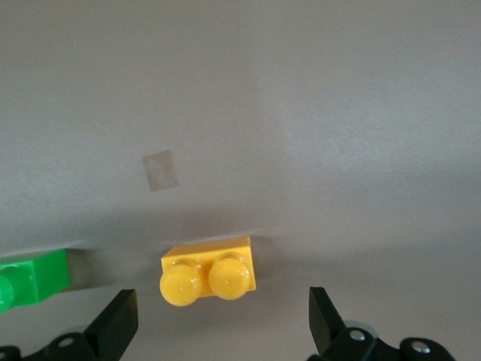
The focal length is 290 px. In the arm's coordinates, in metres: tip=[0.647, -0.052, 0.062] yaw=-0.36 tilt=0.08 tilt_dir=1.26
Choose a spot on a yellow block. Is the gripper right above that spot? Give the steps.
Yellow block: at (210, 272)
Where the gripper would land: (226, 282)
Offset right in the image ≈ -0.011 m
Offset up in the image ≈ 0.006 m
Image right, in the arm's axes = (cos(yaw), sin(yaw)) = (cos(-0.36), sin(-0.36)) = (0.936, -0.352)
Image up, in the arm's axes = (-sin(yaw), cos(yaw)) = (0.352, 0.936)
Move = offset right × image right + offset up × image up = -0.011 × (0.936, -0.352) + 0.006 × (0.352, 0.936) = (-0.008, 0.009) m
New position = tip + move = (0.647, -0.052) + (-0.008, 0.009) = (0.639, -0.043) m
Length of the move = √((-0.008)² + 0.009²) = 0.012 m
Lined up (within 0.02 m)? 0.012 < 0.02, so yes
